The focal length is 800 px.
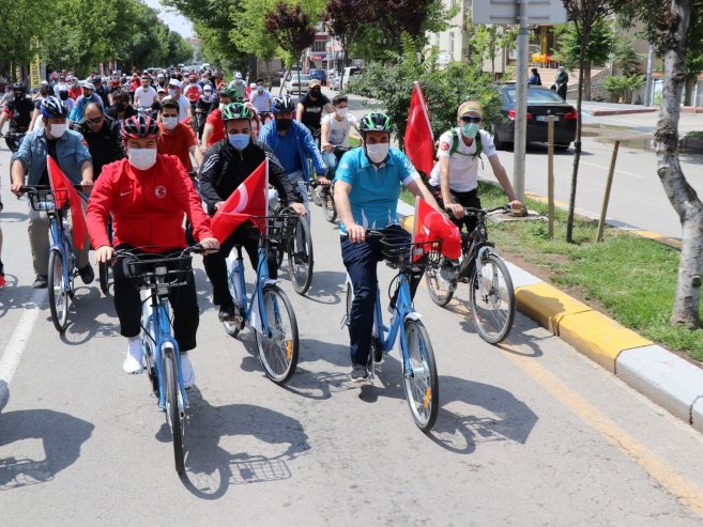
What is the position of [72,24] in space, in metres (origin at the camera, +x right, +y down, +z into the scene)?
(-20.38, -17.49, 58.60)

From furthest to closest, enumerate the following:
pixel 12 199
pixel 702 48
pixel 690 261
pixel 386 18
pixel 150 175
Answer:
pixel 386 18
pixel 702 48
pixel 12 199
pixel 690 261
pixel 150 175

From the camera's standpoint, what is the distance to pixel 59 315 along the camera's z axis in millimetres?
7216

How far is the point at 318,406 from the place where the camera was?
545 cm

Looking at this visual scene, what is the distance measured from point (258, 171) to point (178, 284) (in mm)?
1598

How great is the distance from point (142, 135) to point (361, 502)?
2590 mm

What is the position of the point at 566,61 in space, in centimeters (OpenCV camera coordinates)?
(1168, -1098, 4352)

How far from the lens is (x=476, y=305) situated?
6981 millimetres

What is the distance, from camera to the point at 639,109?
35052 mm

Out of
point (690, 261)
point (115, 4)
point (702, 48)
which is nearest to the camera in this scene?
point (690, 261)

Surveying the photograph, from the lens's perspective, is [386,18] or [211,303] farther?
[386,18]

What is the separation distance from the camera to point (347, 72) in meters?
47.8

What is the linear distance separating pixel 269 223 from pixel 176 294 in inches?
48.0

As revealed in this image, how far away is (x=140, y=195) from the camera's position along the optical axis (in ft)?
16.9

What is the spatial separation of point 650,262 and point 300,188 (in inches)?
147

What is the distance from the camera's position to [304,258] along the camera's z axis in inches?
328

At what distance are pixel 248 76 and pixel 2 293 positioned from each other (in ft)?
162

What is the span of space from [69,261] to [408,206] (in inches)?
236

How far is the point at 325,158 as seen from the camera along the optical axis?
11947mm

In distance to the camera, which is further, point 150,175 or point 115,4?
point 115,4

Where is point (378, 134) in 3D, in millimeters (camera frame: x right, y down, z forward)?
(186, -903, 5593)

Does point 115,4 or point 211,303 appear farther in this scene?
point 115,4

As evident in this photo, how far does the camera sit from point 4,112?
1559 cm
